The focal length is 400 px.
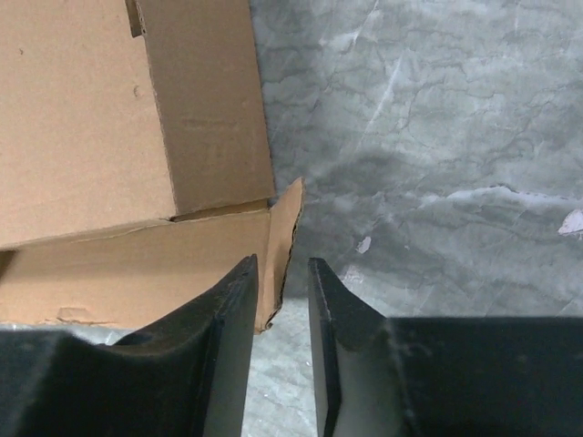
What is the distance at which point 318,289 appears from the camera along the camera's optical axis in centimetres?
10.6

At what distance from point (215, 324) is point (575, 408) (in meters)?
0.066

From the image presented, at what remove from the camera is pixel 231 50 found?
0.162m

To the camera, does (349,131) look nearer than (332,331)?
No

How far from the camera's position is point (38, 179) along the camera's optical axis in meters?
0.168

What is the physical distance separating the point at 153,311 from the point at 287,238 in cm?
9.2

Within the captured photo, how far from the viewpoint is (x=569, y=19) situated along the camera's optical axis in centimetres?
12.2

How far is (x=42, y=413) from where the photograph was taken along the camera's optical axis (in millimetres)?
32

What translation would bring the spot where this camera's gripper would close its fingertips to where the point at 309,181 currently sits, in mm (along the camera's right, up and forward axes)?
(11, 34, 27)

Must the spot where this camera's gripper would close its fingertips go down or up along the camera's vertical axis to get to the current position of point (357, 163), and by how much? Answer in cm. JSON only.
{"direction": "up", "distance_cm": 4.1}

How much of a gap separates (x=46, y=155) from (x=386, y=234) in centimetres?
14.4

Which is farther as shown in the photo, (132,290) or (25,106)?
(132,290)

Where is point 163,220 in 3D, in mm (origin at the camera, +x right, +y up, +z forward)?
(-44, -1, 137)

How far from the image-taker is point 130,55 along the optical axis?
0.429 ft

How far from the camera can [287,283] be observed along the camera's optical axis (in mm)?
190

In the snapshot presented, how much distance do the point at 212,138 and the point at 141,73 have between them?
0.032 metres

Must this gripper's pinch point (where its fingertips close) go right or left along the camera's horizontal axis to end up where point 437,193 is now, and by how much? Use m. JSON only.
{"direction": "right", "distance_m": 0.059}

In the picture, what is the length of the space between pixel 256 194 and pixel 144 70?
64 mm

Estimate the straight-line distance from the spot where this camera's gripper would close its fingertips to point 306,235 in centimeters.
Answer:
3.5

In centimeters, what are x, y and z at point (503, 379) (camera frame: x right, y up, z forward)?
(1.7, -1.3, 3.0)

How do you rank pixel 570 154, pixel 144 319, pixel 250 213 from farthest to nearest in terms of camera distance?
pixel 144 319, pixel 250 213, pixel 570 154

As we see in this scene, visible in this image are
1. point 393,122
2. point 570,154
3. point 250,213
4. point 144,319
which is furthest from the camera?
point 144,319

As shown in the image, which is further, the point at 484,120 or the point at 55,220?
the point at 55,220

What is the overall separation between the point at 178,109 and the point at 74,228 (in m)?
0.067

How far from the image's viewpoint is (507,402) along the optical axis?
29mm

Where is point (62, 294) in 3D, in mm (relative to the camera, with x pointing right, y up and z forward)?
(-143, -47, 248)

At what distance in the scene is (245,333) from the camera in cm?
11.9
